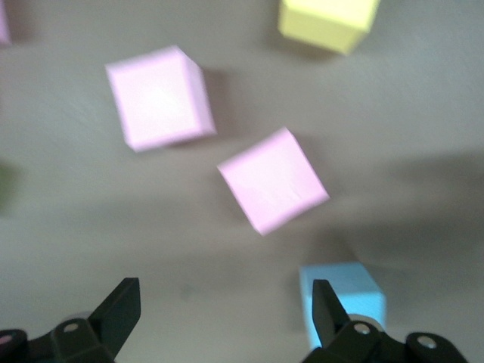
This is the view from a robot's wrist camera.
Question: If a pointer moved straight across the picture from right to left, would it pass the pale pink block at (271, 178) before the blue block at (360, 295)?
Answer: no

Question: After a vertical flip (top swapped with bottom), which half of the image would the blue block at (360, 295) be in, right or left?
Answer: right

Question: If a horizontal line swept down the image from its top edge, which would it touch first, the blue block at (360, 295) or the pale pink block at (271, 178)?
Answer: the pale pink block

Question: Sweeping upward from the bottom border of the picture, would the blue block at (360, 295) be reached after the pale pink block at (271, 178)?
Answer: no

